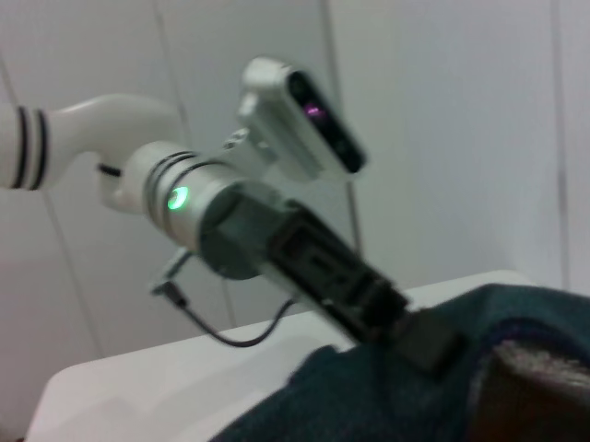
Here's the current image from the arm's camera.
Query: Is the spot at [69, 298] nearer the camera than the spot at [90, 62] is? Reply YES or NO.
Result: NO
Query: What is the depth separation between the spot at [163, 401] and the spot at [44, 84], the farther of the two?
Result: ~631mm
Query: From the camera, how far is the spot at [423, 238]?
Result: ~882mm
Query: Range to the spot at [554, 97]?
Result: ~509mm
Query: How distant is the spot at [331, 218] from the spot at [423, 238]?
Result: ~434mm
